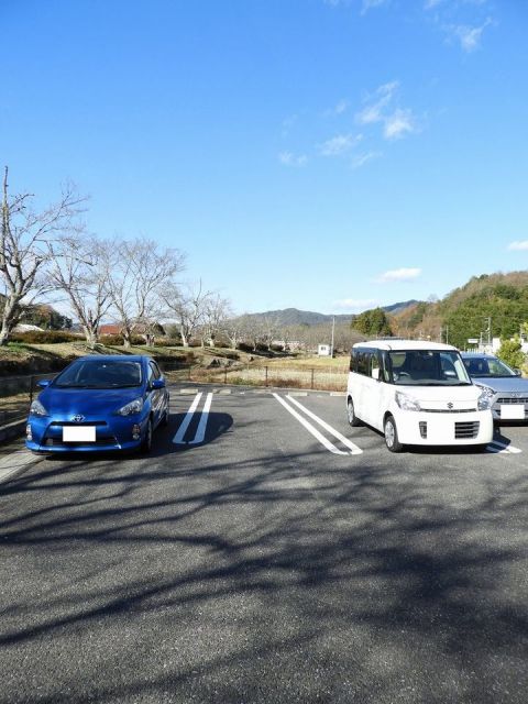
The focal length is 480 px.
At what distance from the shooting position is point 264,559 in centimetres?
327

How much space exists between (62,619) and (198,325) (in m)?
60.9

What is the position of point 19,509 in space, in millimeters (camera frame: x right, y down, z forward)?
(-2201, 1420, 4281)

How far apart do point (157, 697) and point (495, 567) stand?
233 cm

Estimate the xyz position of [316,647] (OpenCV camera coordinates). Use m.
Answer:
(0.25, 1.43, 2.30)

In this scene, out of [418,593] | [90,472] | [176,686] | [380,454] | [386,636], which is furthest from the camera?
[380,454]

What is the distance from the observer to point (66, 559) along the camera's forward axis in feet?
10.7

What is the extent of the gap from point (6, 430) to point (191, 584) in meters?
5.37

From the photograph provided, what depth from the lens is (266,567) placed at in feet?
10.3

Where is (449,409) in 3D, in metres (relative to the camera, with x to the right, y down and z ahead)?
(2.48, 0.77, 6.36)

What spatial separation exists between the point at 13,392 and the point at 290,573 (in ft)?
37.3

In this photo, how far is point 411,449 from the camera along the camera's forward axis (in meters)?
6.89

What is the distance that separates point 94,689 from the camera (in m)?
2.02

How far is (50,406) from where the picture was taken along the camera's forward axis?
585 cm

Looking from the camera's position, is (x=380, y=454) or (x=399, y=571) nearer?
(x=399, y=571)

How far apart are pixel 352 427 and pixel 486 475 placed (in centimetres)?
359

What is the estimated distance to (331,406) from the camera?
1277 centimetres

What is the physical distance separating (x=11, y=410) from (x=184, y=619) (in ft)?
25.7

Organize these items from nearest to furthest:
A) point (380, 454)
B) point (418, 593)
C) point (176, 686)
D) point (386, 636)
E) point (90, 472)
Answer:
1. point (176, 686)
2. point (386, 636)
3. point (418, 593)
4. point (90, 472)
5. point (380, 454)

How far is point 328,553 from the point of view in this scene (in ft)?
11.1

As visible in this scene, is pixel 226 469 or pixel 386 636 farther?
pixel 226 469

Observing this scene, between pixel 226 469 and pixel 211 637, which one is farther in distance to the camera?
pixel 226 469

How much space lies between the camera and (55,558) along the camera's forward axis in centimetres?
329
